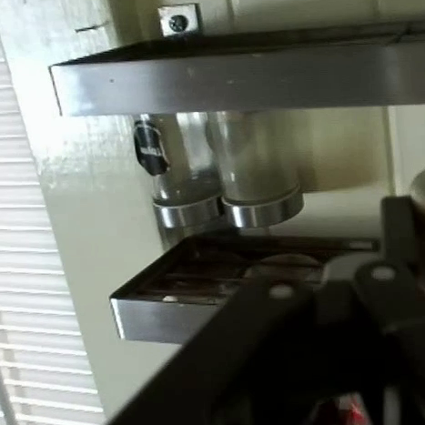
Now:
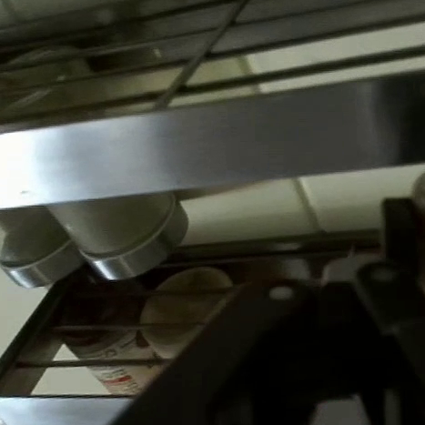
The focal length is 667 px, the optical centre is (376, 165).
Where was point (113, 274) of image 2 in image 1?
[242, 221]
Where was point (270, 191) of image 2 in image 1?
[370, 195]
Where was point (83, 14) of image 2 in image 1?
[283, 32]
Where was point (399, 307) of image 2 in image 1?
on the gripper
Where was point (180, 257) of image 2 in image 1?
[278, 248]
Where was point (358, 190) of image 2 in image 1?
out of view
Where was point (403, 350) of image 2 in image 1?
on the gripper
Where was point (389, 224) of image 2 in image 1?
on the gripper
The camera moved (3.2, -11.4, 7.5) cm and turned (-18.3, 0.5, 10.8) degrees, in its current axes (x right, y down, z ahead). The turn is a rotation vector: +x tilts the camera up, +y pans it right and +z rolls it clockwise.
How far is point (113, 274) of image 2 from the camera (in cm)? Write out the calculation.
Same point in image 1: (242, 221)
Lens distortion: small
Without the rotation = (242, 221) rotated by (18.3, -0.5, -10.8) degrees = (226, 32)
Disparity in y = 32 − 274 = -242 px
Pixels from centre = 32 − 165 = -133 px
Depth = (focal length × move down − pixels from centre × move ahead) / disparity = (667 × (-11.4) − (-133) × 7.5) / (-242) = (-7603.8 − (-997.5)) / (-242) = -6606.3 / (-242) = 27.3 cm
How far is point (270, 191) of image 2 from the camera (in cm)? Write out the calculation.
Same point in image 1: (370, 195)
Lens distortion: small
Without the rotation = (370, 195) rotated by (18.3, -0.5, -10.8) degrees = (349, -20)
Disparity in y = -20 − 191 = -211 px
Pixels from centre = -20 − 165 = -185 px
Depth = (focal length × move down − pixels from centre × move ahead) / disparity = (667 × (-11.4) − (-185) × 7.5) / (-211) = (-7603.8 − (-1387.5)) / (-211) = -6216.3 / (-211) = 29.5 cm
